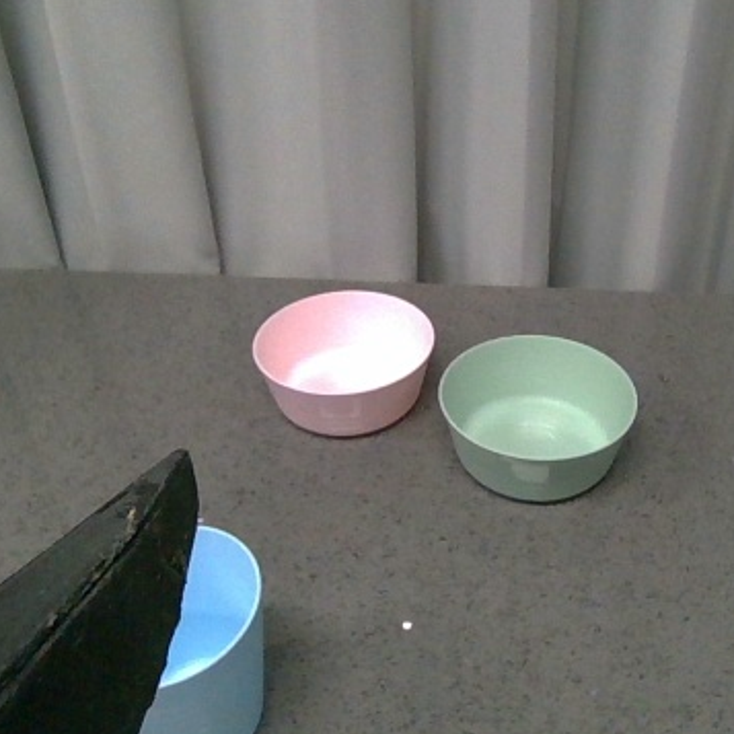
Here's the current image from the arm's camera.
need to line up on the blue cup seen at 204,716, how much each way
Use meters. Return JSON. Positive means left and up.
=> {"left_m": 0.103, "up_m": -0.231}
How far should I advance the hand so its fingertips are level with the blue cup seen at 204,716, in meters? Return JSON.
=> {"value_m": 0.113}
